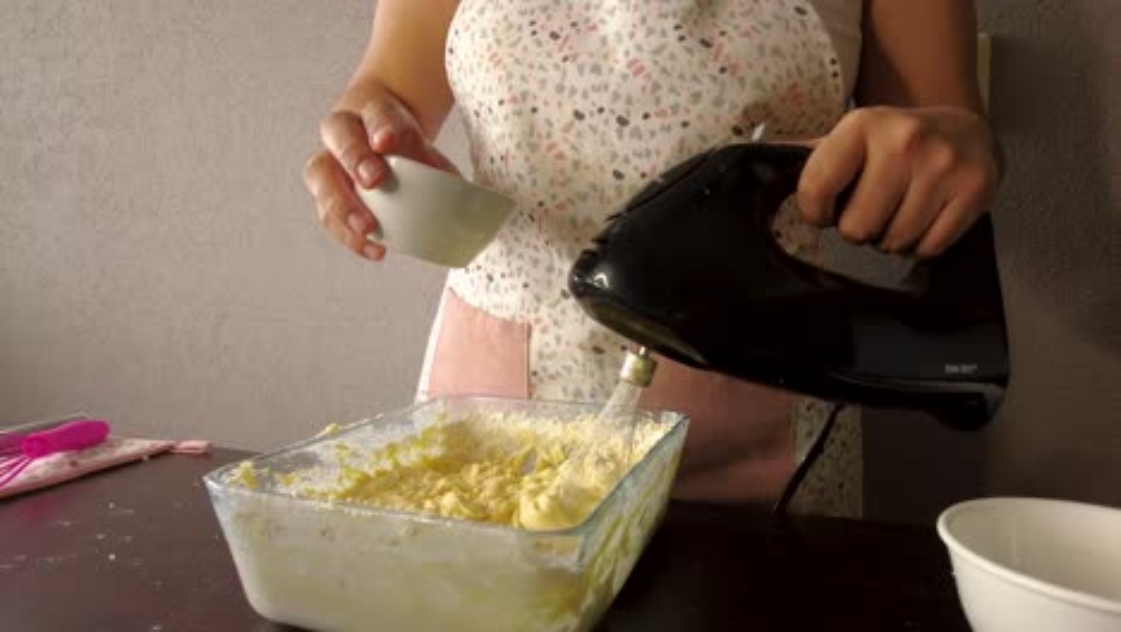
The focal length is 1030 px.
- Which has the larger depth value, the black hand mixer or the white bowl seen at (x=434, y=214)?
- The white bowl
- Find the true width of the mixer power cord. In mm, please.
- 7 mm
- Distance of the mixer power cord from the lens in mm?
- 584 mm
